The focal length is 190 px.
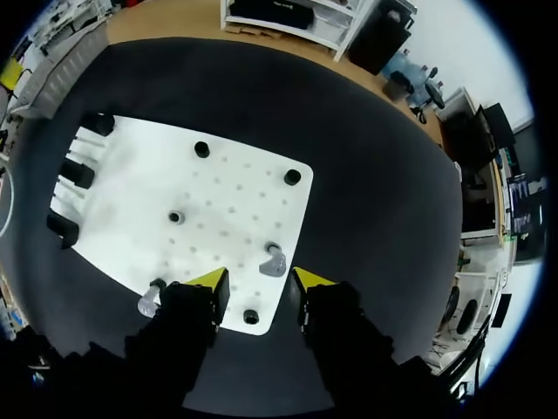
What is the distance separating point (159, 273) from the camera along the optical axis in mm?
129

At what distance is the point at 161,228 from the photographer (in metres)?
0.14

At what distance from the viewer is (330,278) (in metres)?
0.16

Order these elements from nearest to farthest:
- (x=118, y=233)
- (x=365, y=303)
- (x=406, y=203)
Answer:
(x=118, y=233) → (x=365, y=303) → (x=406, y=203)

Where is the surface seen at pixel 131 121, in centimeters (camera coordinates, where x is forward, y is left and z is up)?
(14.5, 14.8, 9.0)

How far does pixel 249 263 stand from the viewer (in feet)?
0.47

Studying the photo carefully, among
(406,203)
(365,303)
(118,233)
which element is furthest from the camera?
(406,203)

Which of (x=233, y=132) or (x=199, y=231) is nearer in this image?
(x=199, y=231)

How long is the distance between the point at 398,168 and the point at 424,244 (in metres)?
0.12

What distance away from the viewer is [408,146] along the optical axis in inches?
8.23

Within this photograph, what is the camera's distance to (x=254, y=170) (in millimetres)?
157

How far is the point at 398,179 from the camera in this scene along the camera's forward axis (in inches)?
7.57

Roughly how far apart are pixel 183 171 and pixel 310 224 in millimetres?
122

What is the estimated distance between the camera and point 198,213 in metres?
0.14

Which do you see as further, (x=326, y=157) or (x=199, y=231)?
(x=326, y=157)

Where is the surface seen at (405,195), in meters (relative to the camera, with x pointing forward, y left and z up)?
(0.191, -0.180, 0.011)

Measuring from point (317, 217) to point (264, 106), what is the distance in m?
0.13

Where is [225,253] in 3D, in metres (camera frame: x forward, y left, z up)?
(0.142, 0.034, -0.039)

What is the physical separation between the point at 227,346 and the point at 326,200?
0.17 meters

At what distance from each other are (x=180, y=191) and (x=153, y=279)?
0.08 m

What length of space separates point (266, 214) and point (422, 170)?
0.833 ft

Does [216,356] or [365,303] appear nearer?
[216,356]

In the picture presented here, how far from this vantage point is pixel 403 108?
1285 millimetres
